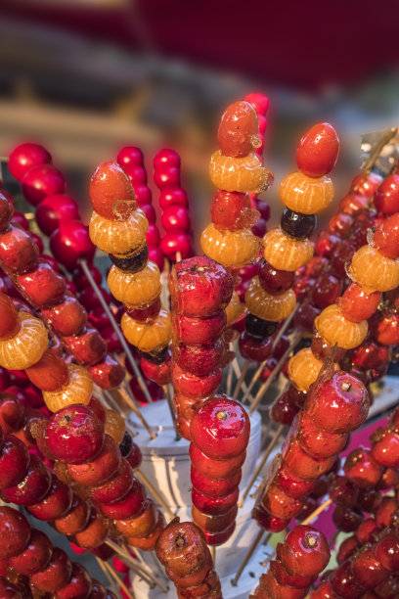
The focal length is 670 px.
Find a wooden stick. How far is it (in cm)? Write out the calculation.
Position in the image: (116, 330)
Edge pixels: (82, 260), (152, 402)
Span in the image = √((152 - 82)² + (402 - 260)²) = 158 px
Actual span ≈ 12.5 cm
Distance = focal length × actual span / span in the image = 670 × 12.5 / 158 = 53.0 cm
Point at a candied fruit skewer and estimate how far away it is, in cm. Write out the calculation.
Position in the image: (129, 260)
Edge pixels: (102, 164), (149, 399)
Span in the image = √((149 - 102)² + (399 - 164)²) = 240 px
Actual span ≈ 14.7 cm
Distance = focal length × actual span / span in the image = 670 × 14.7 / 240 = 41.0 cm
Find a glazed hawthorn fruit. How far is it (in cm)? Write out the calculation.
Position in the image: (220, 428)
Edge pixels: (214, 397), (227, 458)
Span in the image = √((227 - 214)² + (458 - 397)²) = 62 px
Actual span ≈ 3.3 cm
Distance = focal length × actual span / span in the image = 670 × 3.3 / 62 = 35.7 cm
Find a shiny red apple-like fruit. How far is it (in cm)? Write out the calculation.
Position in the image: (338, 403)
Edge pixels: (311, 417), (366, 389)
Span in the image = √((366 - 311)² + (417 - 389)²) = 62 px
Actual span ≈ 3.3 cm
Distance = focal length × actual span / span in the image = 670 × 3.3 / 62 = 35.7 cm
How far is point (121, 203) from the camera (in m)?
0.377
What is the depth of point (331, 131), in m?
0.381
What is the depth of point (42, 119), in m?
0.309
